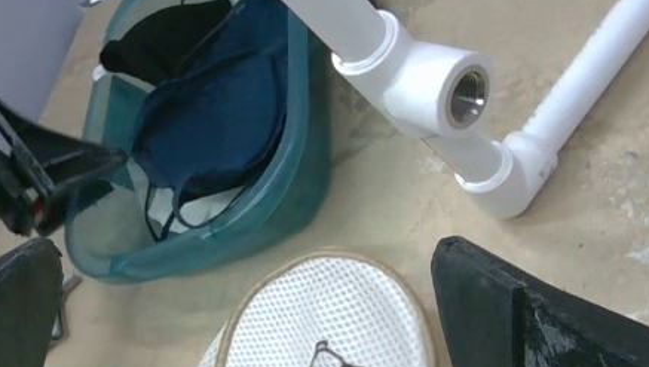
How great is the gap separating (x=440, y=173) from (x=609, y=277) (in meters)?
0.130

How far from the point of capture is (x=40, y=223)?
19.89 inches

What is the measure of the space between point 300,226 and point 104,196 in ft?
0.580

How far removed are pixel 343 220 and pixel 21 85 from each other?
642 millimetres

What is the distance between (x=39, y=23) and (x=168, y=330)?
2.040 ft

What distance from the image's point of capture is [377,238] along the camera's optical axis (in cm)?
45.5

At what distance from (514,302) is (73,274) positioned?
59.2 cm

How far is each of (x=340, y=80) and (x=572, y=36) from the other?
183mm

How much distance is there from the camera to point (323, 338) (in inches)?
15.28

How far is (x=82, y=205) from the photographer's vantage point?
53.4 cm

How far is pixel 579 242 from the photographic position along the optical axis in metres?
0.378

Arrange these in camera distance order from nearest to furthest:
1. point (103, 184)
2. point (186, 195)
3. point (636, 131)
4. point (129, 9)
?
point (636, 131)
point (186, 195)
point (103, 184)
point (129, 9)

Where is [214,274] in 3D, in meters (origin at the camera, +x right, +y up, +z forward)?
(-0.092, -0.075, 0.528)

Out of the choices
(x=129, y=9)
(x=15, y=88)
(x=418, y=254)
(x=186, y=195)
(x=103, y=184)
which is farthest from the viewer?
(x=15, y=88)

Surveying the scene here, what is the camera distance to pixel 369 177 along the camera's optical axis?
484 millimetres

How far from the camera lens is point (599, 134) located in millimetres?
400

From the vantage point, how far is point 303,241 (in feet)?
1.610

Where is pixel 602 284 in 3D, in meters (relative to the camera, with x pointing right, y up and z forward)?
(0.146, -0.054, 0.361)

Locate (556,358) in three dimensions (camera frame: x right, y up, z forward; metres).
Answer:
(0.033, -0.025, 0.096)

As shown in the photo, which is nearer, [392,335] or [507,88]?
[392,335]

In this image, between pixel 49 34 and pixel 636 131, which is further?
pixel 49 34

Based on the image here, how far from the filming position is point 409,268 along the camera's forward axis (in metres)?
0.429
